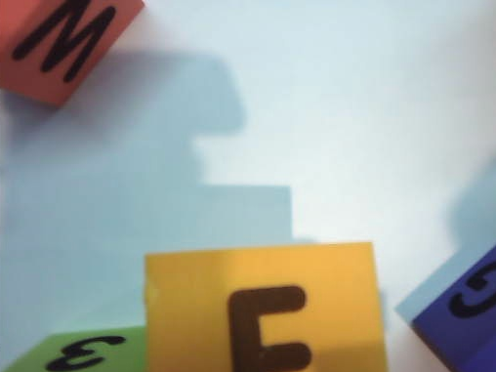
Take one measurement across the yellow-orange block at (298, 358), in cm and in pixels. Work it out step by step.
Real span ≈ 4.8 cm
Edges: (148, 364), (383, 355)
Apparent span = sqrt((383 - 148)^2 + (364 - 355)^2) = 235 px
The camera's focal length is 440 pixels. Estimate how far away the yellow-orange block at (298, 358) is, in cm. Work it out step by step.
Distance = focal length * real span / apparent span = 440 * 4.8 / 235 = 9.0 cm
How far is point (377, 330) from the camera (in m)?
0.097
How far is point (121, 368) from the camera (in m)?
0.140
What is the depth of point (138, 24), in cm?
16.6
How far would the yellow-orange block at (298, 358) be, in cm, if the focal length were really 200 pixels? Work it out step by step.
Distance = focal length * real span / apparent span = 200 * 4.8 / 235 = 4.1 cm
